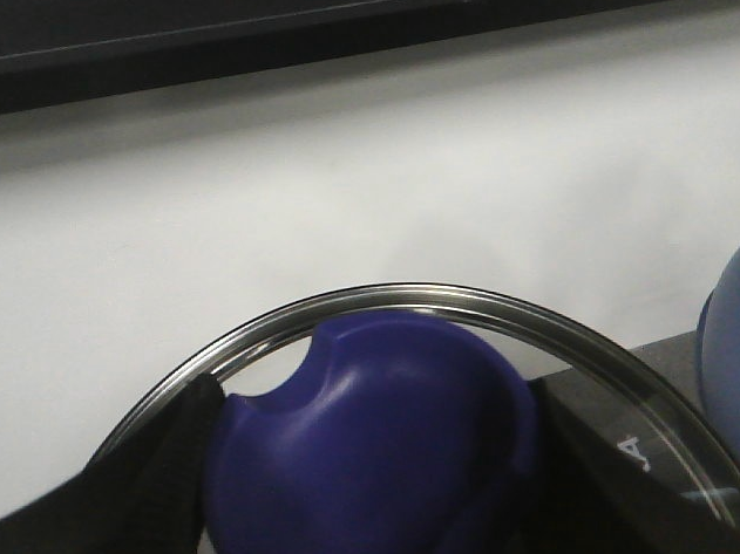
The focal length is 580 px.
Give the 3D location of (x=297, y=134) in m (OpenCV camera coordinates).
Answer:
(-0.042, -0.083, 0.334)

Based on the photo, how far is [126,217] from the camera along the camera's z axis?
0.329 m

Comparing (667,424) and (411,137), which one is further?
(411,137)

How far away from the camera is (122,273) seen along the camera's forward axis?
1.134 ft

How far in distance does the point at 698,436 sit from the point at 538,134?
0.847ft

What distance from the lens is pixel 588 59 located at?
0.364 meters

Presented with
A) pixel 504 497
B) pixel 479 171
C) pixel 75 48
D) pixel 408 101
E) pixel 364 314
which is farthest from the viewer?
pixel 479 171

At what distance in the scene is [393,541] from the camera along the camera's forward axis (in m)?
0.101

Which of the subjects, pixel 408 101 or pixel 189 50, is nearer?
pixel 189 50

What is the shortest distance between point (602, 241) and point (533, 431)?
1.239 feet

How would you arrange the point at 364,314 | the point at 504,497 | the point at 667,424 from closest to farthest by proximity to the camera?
the point at 504,497
the point at 364,314
the point at 667,424

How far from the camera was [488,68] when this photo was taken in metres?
0.348

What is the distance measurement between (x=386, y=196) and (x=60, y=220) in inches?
7.44

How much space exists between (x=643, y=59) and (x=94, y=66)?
0.328 m

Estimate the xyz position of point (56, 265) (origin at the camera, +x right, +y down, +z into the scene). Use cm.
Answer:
(-17.8, -0.7, 33.2)

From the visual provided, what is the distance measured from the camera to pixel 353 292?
177mm

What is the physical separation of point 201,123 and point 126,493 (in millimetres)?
273

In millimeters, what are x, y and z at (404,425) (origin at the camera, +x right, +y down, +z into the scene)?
(6, 28, 111)

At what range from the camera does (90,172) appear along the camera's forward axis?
31.1 cm

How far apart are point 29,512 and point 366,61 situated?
0.299 metres

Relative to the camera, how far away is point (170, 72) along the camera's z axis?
24.7cm

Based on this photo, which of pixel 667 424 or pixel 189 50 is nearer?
pixel 667 424

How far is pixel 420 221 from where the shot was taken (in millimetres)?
388
